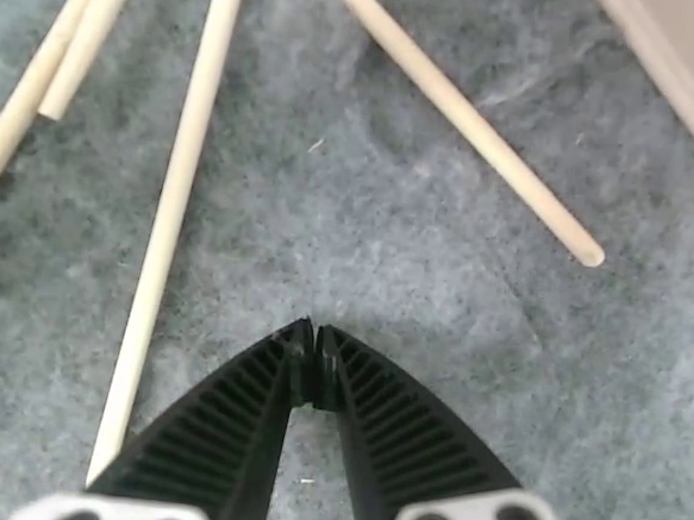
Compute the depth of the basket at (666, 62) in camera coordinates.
124 millimetres

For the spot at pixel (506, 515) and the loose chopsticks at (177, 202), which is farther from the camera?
the loose chopsticks at (177, 202)

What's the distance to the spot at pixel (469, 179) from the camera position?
128 millimetres

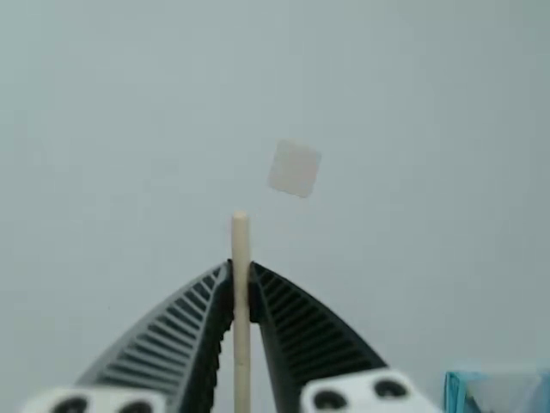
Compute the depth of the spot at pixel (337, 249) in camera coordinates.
437 millimetres

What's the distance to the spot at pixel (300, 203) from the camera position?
419 millimetres

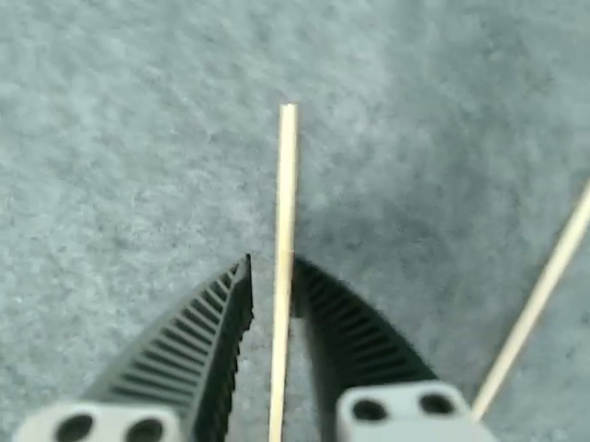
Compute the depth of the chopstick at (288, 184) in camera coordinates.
155 millimetres

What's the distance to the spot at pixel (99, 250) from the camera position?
159 millimetres

